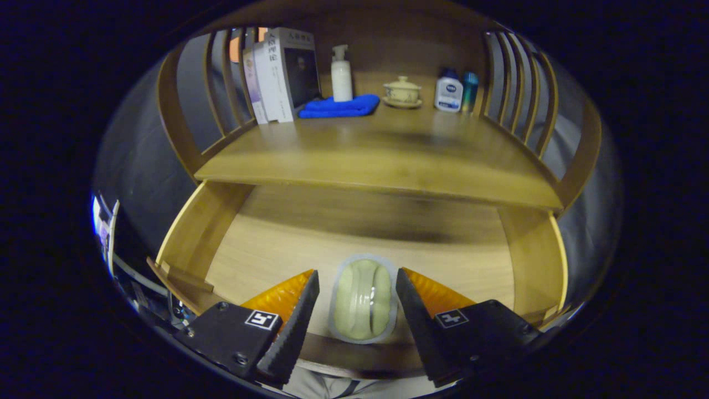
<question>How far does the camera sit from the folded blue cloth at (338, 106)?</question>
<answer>Approximately 0.283 m</answer>
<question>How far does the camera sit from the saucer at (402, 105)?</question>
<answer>Approximately 0.304 m</answer>
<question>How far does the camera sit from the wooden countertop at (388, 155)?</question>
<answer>Approximately 0.184 m</answer>
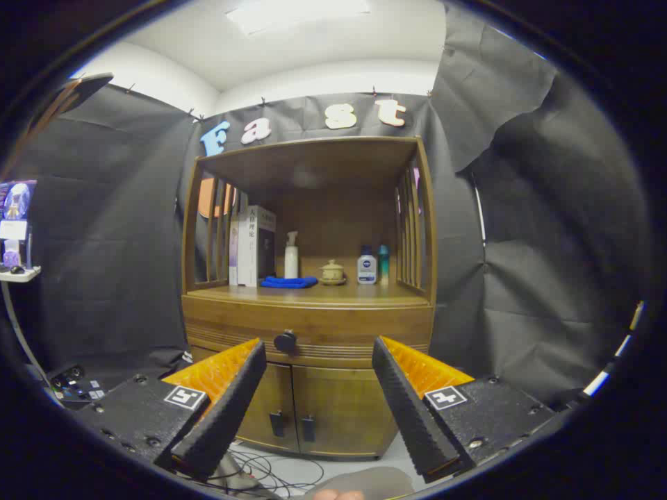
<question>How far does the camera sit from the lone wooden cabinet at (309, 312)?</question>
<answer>Approximately 0.398 m</answer>
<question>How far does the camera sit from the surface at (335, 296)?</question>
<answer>Approximately 0.499 m</answer>
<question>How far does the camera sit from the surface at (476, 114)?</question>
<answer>Approximately 0.683 m</answer>
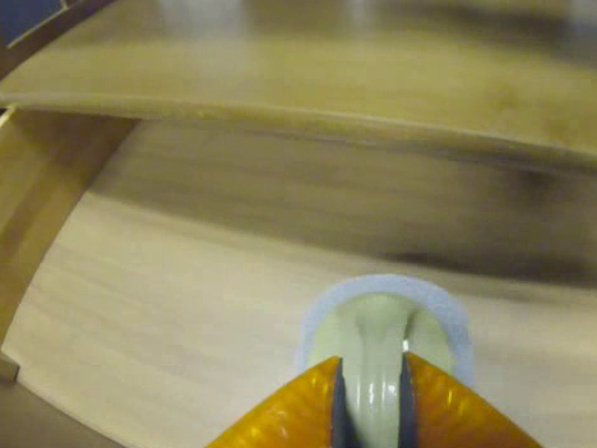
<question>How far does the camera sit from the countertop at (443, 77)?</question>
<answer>Approximately 0.133 m</answer>
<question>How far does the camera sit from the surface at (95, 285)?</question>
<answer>Approximately 0.263 m</answer>
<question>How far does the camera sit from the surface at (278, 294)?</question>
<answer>Approximately 0.233 m</answer>
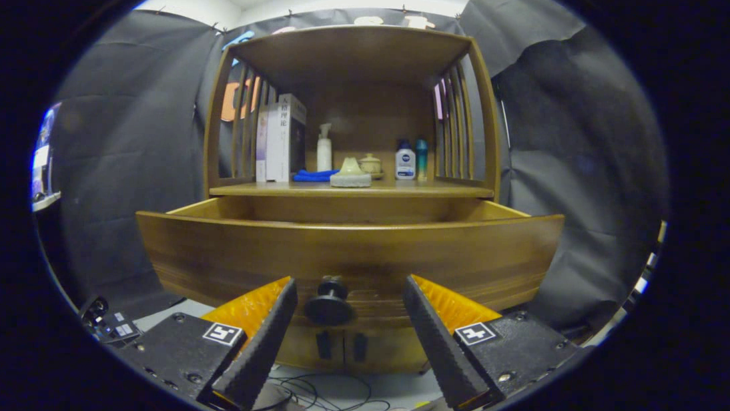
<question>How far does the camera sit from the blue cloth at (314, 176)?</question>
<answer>Approximately 0.525 m</answer>
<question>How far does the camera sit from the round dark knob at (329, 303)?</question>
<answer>Approximately 0.131 m</answer>
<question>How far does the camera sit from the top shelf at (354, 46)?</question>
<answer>Approximately 0.366 m</answer>
